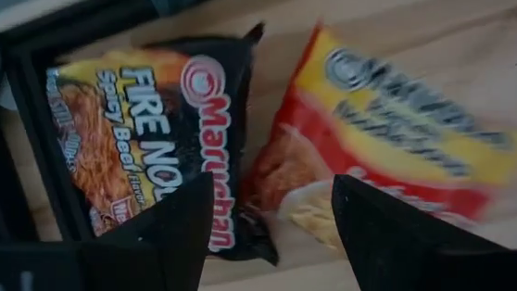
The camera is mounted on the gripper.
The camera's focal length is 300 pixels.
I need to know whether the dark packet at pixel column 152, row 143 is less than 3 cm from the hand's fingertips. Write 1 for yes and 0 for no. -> 0
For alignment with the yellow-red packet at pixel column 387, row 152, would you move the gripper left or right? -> I'd say right.
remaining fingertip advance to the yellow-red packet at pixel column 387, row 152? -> It's 3.6 cm.
